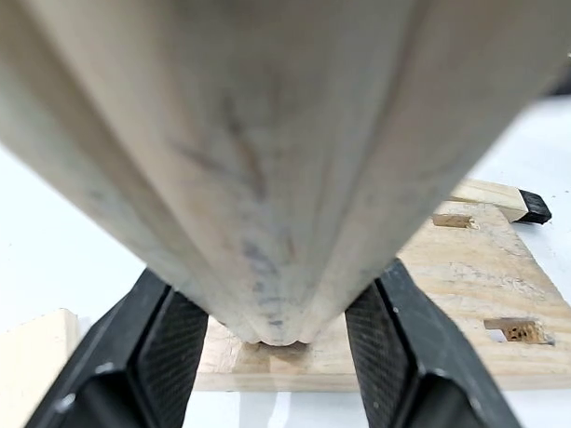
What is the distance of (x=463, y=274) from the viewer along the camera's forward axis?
0.138m

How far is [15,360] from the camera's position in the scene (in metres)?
0.119

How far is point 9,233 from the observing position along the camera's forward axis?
0.570ft

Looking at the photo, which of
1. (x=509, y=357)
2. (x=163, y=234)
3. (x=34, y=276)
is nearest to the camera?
(x=163, y=234)

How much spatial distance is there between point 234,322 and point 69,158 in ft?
0.191

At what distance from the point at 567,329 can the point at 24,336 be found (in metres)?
0.248

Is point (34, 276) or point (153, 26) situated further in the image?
point (34, 276)

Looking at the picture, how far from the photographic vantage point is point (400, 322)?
0.181 feet

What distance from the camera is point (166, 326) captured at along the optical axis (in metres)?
0.059

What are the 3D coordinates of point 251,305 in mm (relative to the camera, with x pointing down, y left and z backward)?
(22, 8, -67)

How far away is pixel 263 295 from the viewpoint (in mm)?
63

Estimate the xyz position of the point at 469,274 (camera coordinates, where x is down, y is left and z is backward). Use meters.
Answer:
(0.030, -0.091, -0.138)

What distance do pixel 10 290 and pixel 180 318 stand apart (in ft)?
0.505

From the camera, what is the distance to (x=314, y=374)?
0.344ft

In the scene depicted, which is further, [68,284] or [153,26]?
[68,284]

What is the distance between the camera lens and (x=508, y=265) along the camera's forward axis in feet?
0.484

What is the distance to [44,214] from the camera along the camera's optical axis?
187 millimetres

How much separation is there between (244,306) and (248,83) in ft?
0.173

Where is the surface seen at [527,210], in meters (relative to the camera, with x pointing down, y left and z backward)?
(-0.002, -0.198, -0.233)

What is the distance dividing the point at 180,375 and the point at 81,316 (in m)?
0.118

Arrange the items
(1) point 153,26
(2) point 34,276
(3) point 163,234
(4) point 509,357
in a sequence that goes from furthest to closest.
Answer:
(2) point 34,276 > (4) point 509,357 > (3) point 163,234 > (1) point 153,26

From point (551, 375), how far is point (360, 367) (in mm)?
108
